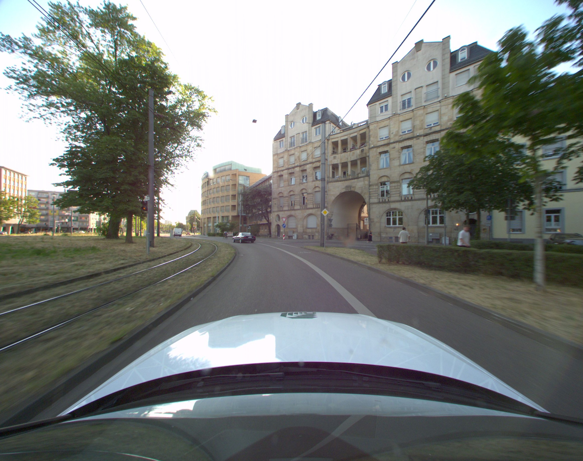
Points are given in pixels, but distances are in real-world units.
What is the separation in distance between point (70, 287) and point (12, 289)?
97 centimetres

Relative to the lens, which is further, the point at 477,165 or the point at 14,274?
the point at 477,165

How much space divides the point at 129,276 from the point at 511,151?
10998 mm

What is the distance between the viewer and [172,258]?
1225 centimetres

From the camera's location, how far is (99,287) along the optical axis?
5805mm

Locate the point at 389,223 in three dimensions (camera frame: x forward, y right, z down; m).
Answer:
(36.04, 15.57, -0.91)

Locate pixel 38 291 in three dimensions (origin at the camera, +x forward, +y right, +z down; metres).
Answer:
(5.30, -6.25, 1.48)

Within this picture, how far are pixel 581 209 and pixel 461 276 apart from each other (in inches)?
978

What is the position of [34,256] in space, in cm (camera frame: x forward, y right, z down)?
(918, -1100, 115)

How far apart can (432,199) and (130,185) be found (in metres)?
21.7

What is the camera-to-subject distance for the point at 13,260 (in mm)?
8335

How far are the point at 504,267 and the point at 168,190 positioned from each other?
28776 millimetres

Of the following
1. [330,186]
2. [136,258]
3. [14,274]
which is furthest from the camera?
[330,186]

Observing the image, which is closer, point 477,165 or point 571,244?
point 571,244

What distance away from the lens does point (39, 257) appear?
8.98m

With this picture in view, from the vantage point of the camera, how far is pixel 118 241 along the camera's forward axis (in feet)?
67.9

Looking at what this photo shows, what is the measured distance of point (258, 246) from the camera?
22.5 metres

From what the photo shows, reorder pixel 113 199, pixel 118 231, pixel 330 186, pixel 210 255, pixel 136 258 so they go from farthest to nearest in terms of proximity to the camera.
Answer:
pixel 330 186 → pixel 118 231 → pixel 113 199 → pixel 210 255 → pixel 136 258

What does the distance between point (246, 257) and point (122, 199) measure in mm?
9893

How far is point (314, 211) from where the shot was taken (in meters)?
38.4

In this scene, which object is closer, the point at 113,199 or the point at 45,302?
the point at 45,302

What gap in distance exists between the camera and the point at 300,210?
40.4 m

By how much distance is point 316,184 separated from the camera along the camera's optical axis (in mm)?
38155
